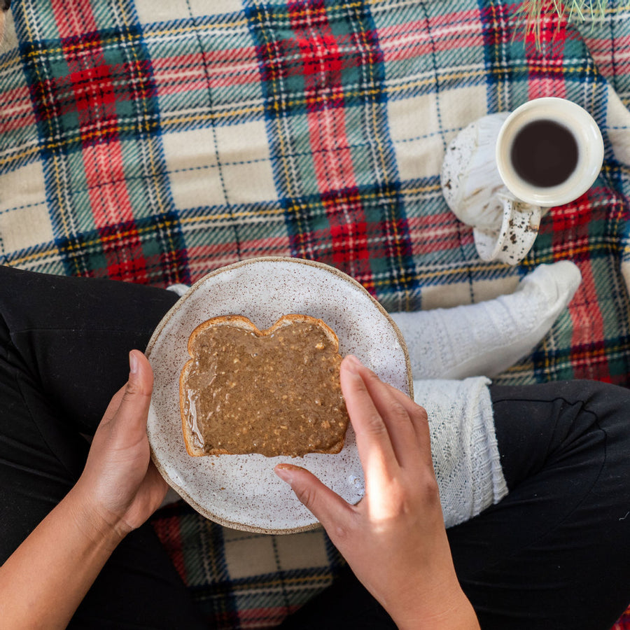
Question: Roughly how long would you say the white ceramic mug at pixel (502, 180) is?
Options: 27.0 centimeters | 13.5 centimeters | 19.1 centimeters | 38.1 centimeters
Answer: 13.5 centimeters

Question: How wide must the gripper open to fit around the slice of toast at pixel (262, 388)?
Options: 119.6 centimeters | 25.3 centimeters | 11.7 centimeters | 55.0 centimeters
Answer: 11.7 centimeters

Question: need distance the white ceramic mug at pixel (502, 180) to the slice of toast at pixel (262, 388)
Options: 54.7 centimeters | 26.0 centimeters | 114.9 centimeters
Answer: 26.0 centimeters

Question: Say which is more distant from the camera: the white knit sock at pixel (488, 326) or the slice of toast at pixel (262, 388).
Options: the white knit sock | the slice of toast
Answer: the white knit sock

